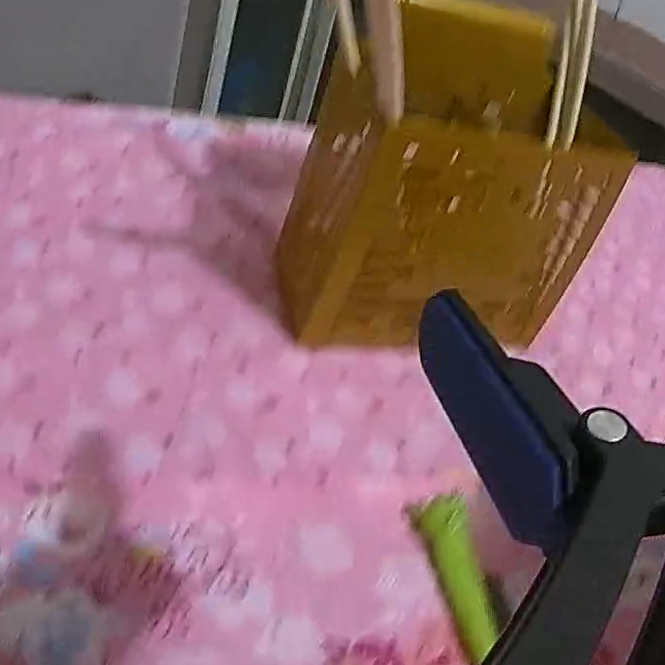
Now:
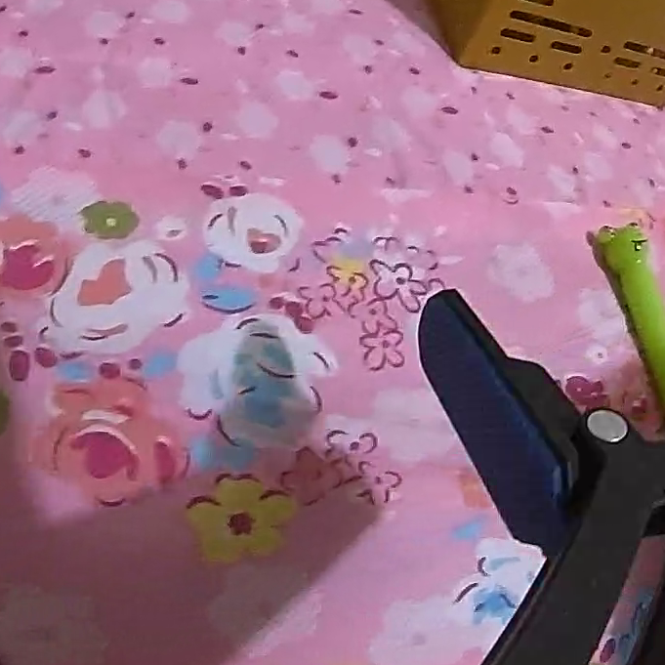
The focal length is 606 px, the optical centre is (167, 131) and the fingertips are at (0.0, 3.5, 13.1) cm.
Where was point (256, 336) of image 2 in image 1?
[60, 604]
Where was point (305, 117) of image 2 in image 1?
[128, 418]
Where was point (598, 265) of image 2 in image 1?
[411, 533]
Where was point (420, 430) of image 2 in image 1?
out of view
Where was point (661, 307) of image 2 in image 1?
[474, 565]
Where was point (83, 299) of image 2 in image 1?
out of view
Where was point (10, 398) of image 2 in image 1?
out of view
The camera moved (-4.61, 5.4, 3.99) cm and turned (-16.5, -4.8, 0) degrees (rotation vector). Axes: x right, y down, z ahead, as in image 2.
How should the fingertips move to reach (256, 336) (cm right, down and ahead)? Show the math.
Match in image 1: (60, 604)
Lens distortion: too large to triangulate
Depth by eye ≈ 15.7 cm
Right of the camera ≈ 2.4 cm
Down from the camera ≈ 5.6 cm
From the fingertips = (right, down, depth) − fingertips = (2.4, 5.6, 15.7) − (0.0, 3.5, 13.1) = (2.4, 2.1, 2.6) cm
If I closed now, would that point be between the fingertips? no
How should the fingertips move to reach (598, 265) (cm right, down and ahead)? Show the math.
Match in image 1: (411, 533)
Lens distortion: too large to triangulate
Depth by eye ≈ 18.1 cm
Right of the camera ≈ 16.2 cm
Down from the camera ≈ 5.0 cm
From the fingertips = (right, down, depth) − fingertips = (16.2, 5.0, 18.1) − (0.0, 3.5, 13.1) = (16.2, 1.5, 5.0) cm
If I closed now, would that point be between the fingertips? no
